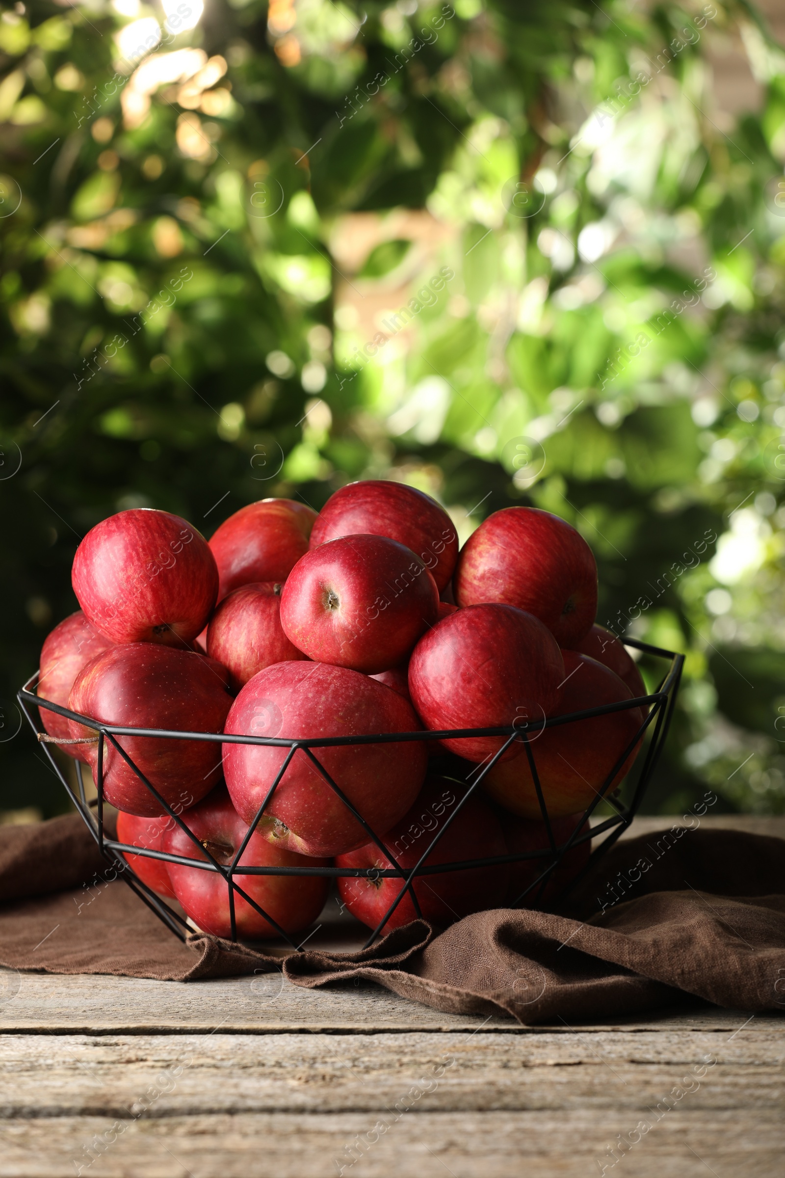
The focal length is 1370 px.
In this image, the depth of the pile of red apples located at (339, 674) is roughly 20.5in.
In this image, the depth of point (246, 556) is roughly 24.2in.
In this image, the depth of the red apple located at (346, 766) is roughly 19.8in.
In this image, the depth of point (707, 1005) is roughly 20.0in.
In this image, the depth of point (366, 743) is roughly 19.6in.
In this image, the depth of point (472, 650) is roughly 20.0in.
